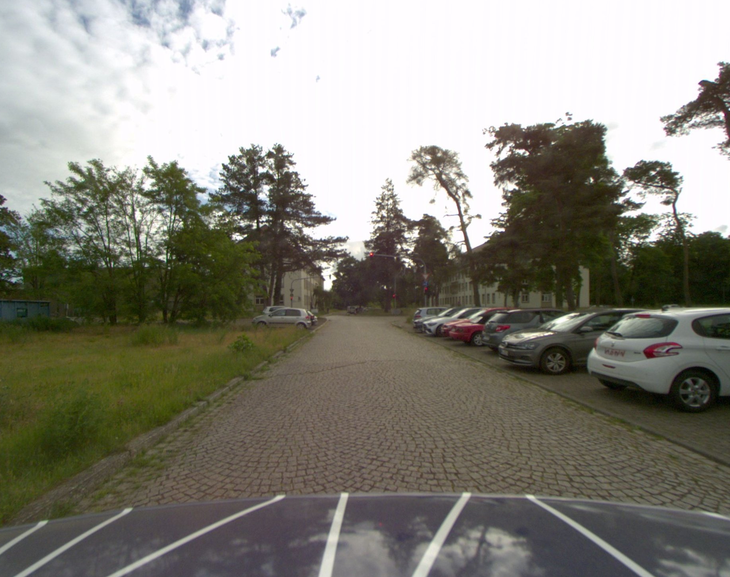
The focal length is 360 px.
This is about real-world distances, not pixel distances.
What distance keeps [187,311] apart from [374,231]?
5098 centimetres

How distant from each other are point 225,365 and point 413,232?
200 ft

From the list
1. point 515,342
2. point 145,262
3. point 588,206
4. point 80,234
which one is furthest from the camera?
point 588,206

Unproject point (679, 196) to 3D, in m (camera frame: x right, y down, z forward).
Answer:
(34.80, -10.09, 43.05)

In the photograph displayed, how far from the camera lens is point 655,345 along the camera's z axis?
5.59 m

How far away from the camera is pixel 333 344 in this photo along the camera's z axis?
1536cm

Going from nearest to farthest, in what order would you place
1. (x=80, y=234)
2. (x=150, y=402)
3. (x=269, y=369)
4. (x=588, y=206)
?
(x=150, y=402) < (x=269, y=369) < (x=80, y=234) < (x=588, y=206)

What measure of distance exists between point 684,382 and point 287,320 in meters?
19.6

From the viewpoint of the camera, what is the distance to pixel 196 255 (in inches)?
815

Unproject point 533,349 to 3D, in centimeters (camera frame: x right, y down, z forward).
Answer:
(380, 140, 839)

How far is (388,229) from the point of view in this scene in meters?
63.2

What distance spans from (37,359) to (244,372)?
752 cm

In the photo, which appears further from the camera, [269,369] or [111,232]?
[111,232]

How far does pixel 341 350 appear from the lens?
523 inches

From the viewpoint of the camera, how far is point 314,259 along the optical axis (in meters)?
41.0

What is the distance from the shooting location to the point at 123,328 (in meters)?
18.2

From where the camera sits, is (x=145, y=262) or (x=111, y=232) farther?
(x=111, y=232)

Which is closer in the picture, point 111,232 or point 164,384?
point 164,384

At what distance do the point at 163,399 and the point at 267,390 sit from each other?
6.61ft

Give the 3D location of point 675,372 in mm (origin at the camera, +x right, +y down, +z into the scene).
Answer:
(4370, 1204, 5290)

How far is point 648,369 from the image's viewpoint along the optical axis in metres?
5.55

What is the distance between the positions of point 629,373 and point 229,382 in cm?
706

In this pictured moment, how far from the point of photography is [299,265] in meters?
39.3
